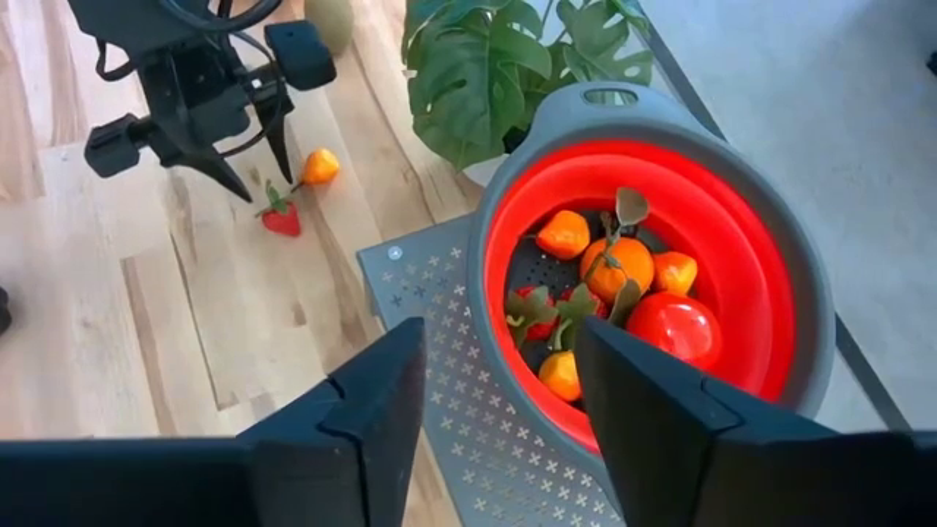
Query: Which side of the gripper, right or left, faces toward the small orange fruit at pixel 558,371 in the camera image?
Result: right
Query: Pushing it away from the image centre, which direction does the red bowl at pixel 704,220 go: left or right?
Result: right
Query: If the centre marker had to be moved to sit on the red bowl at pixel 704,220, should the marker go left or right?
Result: right
